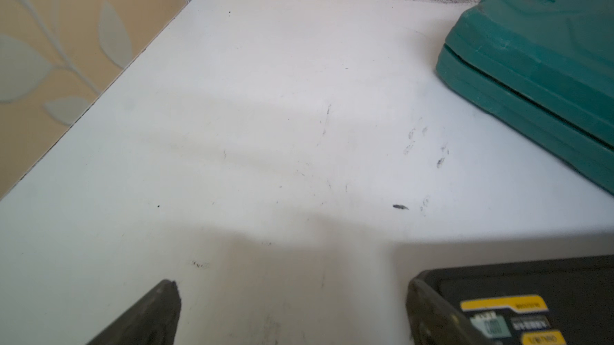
Along where the gripper points, the separation between its tips and the green case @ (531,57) is 11 cm.
Measured from the fingertips, the yellow label @ (528,303) is 11 cm away.
For alignment with the green case, the direction of travel is right.
